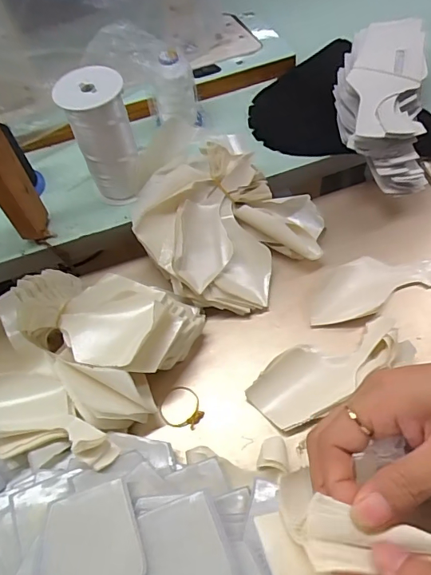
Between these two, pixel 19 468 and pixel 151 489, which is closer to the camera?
pixel 151 489

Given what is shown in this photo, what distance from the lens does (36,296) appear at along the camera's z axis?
1.713ft

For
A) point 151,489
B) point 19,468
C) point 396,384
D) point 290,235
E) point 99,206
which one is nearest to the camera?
point 396,384

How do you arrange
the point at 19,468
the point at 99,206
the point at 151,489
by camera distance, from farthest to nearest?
the point at 99,206, the point at 19,468, the point at 151,489

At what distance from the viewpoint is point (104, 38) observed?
55.4cm

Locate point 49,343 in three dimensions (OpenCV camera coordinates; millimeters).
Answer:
(-204, 68, 561)

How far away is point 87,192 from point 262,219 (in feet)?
0.83

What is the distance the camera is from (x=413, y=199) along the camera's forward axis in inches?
24.23

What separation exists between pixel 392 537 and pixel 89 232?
50.1cm

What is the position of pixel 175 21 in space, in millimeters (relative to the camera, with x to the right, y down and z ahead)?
(-63, -422, 727)

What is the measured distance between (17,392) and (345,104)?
54.7 centimetres

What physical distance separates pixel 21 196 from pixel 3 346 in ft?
0.60

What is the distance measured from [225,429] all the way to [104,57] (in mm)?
482

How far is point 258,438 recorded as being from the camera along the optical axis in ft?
1.58

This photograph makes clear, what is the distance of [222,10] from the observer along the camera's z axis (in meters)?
0.81

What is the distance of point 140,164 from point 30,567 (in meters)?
0.46

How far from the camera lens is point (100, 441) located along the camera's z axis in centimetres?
41.9

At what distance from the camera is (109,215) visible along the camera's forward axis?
615 mm

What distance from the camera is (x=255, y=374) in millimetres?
524

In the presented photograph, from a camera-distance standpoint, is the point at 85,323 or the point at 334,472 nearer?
the point at 334,472

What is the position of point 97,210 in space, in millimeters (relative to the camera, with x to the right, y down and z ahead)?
(-160, -105, 621)

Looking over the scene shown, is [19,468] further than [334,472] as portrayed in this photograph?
Yes

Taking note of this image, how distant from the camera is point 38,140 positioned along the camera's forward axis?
0.68 meters
